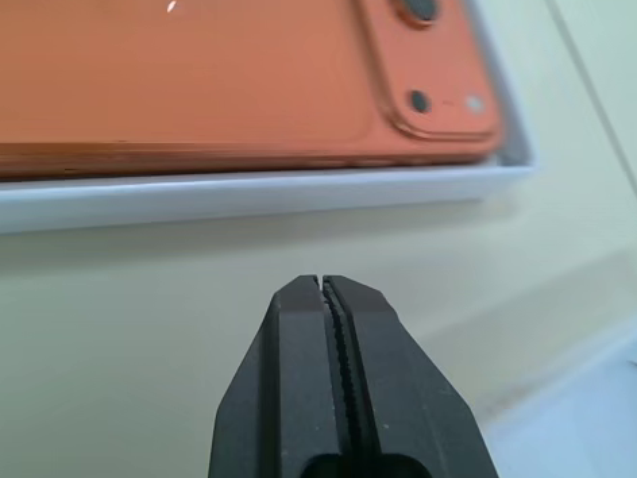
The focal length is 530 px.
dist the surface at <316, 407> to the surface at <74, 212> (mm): 72
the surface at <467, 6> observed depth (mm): 179
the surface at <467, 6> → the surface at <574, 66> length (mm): 84
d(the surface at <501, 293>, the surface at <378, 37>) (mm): 86
